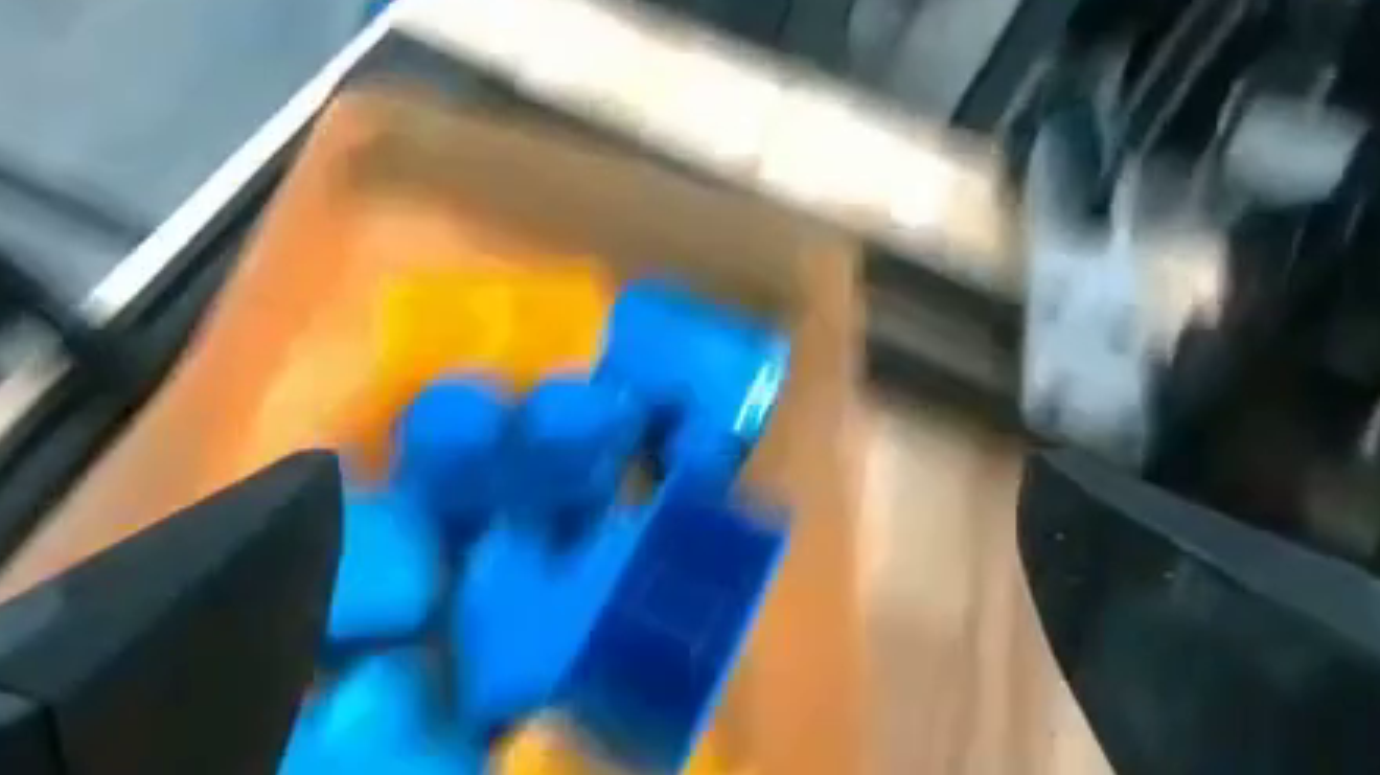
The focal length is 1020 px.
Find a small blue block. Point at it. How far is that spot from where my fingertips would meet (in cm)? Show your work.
Where the fingertips would meet: pixel (690, 503), depth ≈ 11.0 cm
Small blue block: pixel (453, 422), depth ≈ 27.2 cm
Forward = object depth - fingertip depth = 27.2 - 11.0 = 16.2 cm
Right of the fingertips ≈ -4.8 cm
Down from the fingertips ≈ 0.7 cm
Straight-line distance = √(forward² + right² + down²) = √(16.2² + (-4.8)² + 0.7²) = 16.9 cm
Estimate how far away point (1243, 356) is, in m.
0.36
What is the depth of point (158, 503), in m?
0.25
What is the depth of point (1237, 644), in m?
0.07
